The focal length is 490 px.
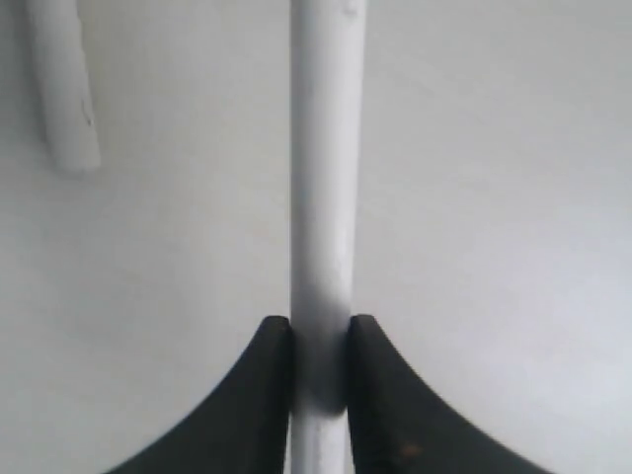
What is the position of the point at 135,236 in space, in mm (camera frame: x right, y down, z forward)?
(-65, 7, 178)

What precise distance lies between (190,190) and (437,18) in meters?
0.103

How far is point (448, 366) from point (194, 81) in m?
0.151

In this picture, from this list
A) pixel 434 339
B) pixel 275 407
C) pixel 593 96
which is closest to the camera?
pixel 275 407

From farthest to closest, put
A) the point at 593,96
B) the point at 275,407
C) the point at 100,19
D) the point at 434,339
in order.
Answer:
1. the point at 434,339
2. the point at 593,96
3. the point at 100,19
4. the point at 275,407

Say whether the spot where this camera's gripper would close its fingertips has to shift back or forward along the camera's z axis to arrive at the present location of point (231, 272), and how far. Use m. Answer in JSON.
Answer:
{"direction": "forward", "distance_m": 0.065}

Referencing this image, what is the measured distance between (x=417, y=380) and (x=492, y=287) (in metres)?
0.123

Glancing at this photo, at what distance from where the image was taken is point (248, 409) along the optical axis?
3.02 inches

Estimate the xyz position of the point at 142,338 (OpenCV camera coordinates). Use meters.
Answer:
(-0.067, 0.047, 0.190)

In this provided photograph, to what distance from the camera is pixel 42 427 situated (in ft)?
0.646

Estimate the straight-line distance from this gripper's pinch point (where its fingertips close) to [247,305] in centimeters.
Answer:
7.5

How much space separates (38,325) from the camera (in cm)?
18.4

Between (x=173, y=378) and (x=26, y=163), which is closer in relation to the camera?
(x=26, y=163)

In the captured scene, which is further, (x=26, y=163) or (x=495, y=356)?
(x=495, y=356)

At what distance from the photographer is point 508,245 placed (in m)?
0.193

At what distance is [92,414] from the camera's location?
0.646ft

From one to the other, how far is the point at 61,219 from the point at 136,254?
2.8 cm

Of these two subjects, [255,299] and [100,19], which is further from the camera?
[255,299]

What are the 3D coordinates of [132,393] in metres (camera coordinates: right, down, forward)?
(-0.073, 0.070, 0.196)

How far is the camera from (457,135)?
0.177 meters

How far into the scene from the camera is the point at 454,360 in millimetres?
206

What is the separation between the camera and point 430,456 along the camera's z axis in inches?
2.51

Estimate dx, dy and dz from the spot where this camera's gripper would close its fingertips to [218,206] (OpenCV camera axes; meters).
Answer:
(-0.036, -0.038, 0.057)

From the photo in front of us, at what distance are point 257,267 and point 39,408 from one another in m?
0.104

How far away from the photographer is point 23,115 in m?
0.161

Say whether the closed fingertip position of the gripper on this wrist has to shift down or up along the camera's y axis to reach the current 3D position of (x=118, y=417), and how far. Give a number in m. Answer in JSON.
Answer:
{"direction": "down", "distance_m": 0.047}

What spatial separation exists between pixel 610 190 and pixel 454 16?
0.302 feet
